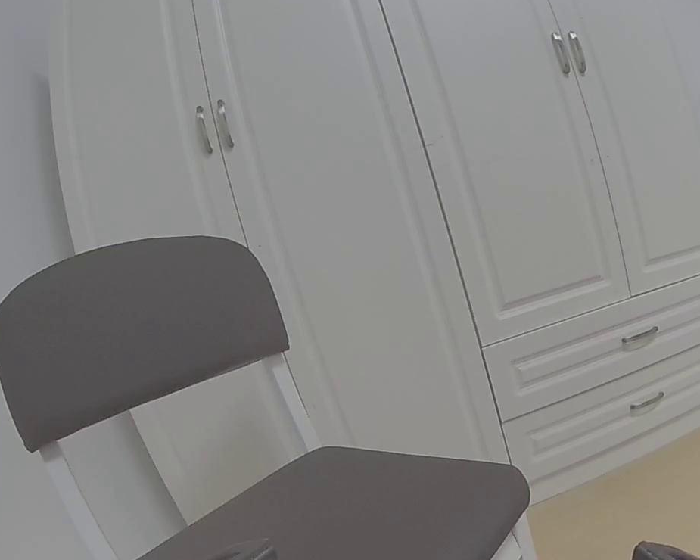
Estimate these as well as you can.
Prompt: From where this photo was taken, how far away is the spot at pixel (x=648, y=94)?
Response: About 30.2 inches.

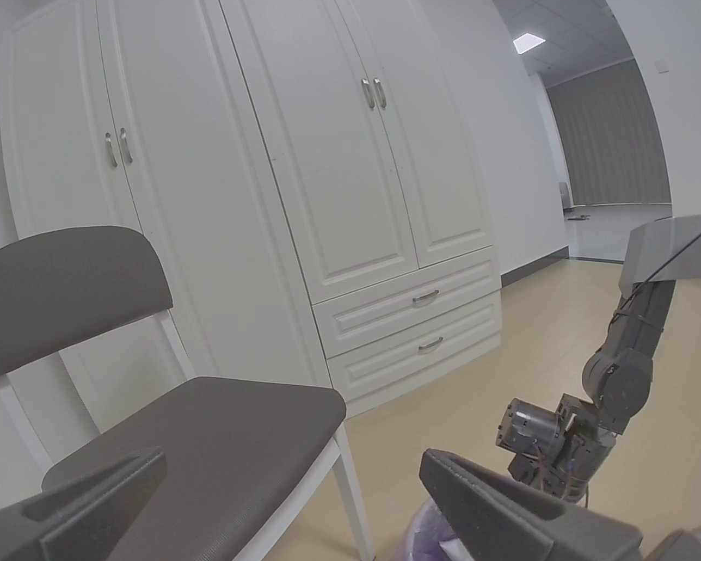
Prompt: From where this photo was taken, how far away is the spot at pixel (x=485, y=163)?
Response: About 69.6 inches.

